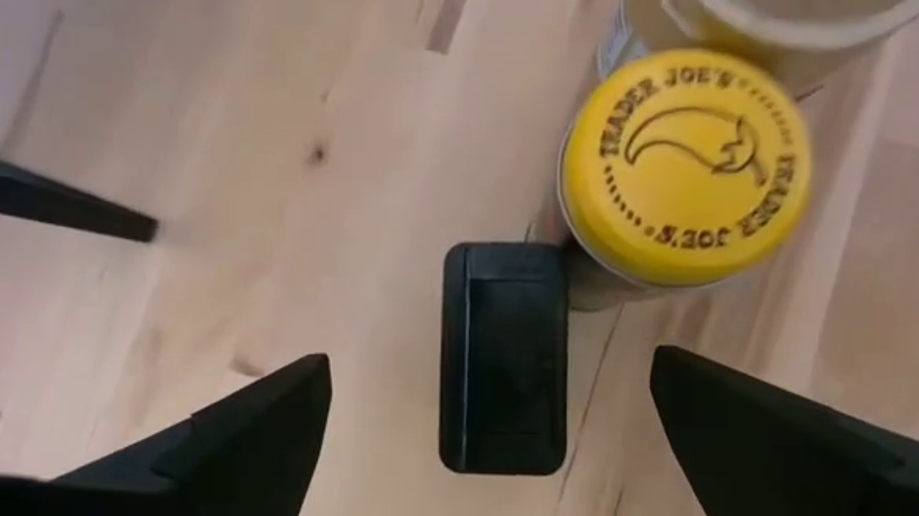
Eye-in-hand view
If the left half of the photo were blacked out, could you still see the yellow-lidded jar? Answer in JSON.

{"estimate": "yes"}

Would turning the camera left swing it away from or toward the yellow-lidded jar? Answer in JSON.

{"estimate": "away from"}

